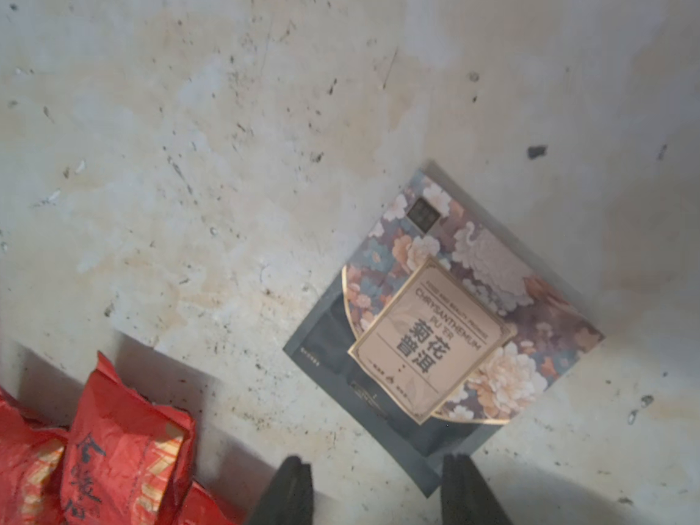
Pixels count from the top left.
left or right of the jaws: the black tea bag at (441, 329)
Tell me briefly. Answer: Right for the black tea bag at (441, 329).
